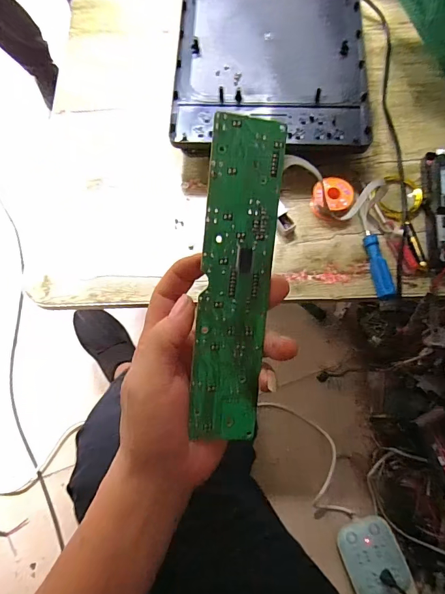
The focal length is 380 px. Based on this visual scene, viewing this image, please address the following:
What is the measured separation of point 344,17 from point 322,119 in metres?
0.195

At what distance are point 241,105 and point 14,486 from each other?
0.945 metres

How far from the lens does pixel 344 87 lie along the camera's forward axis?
565mm

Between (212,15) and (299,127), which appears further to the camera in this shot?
(212,15)

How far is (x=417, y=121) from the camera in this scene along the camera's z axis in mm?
617

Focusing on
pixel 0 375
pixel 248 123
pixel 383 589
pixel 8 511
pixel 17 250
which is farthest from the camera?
pixel 17 250

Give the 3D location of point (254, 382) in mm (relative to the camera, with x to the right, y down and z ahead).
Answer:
(21, 57, 258)

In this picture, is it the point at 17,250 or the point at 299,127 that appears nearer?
the point at 299,127

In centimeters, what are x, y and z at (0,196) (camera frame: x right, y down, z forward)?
(-65.0, -29.4, 112.8)

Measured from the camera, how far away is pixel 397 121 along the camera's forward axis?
608 millimetres

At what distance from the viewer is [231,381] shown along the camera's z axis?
0.256 metres

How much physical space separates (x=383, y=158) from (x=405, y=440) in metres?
0.600

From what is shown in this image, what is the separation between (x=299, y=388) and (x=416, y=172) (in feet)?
1.931

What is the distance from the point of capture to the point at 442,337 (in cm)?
76.6

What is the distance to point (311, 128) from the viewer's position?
55.4 centimetres

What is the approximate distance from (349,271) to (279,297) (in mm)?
309

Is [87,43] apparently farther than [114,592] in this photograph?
Yes

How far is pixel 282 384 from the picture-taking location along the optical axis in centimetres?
100.2

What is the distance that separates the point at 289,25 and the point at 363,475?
91.3 cm

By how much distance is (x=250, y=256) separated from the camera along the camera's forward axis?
0.248 meters

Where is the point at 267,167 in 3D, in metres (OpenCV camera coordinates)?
(0.028, -0.082, 0.243)

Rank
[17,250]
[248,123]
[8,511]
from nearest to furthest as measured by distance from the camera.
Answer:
[248,123] → [8,511] → [17,250]

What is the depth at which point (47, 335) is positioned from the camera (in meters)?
1.042
